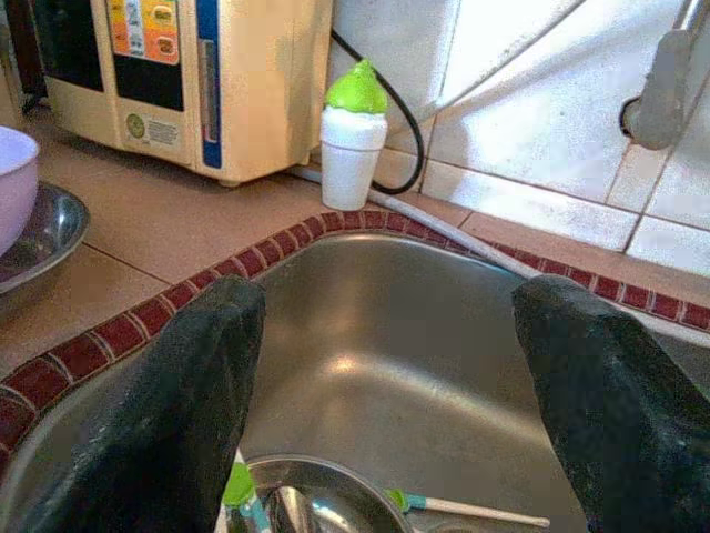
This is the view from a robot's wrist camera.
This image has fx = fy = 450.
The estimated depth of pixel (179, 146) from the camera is 34.4 cm.
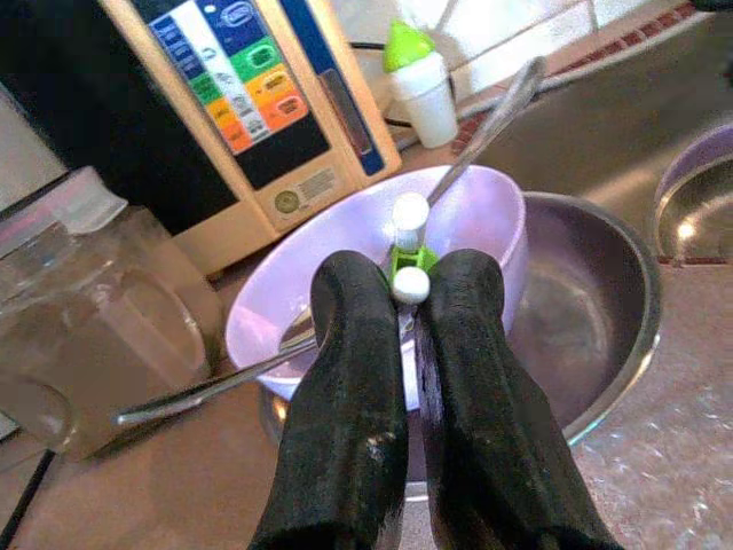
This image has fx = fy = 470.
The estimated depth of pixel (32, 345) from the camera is 24.3 cm.
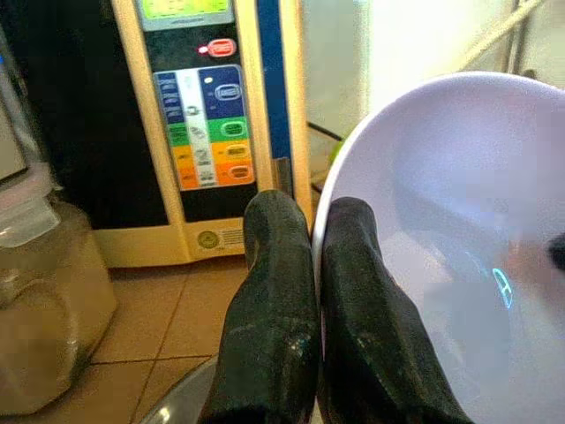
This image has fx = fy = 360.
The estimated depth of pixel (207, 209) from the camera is 32.3 cm.
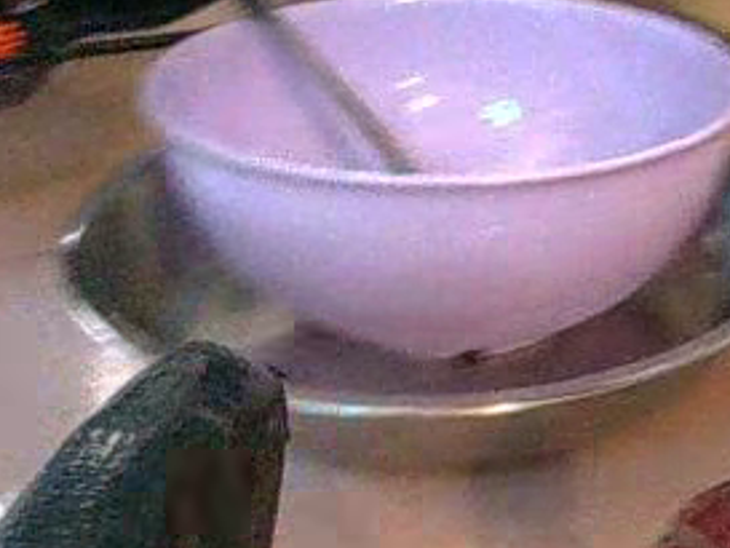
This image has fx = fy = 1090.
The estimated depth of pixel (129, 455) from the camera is 7.5 cm.
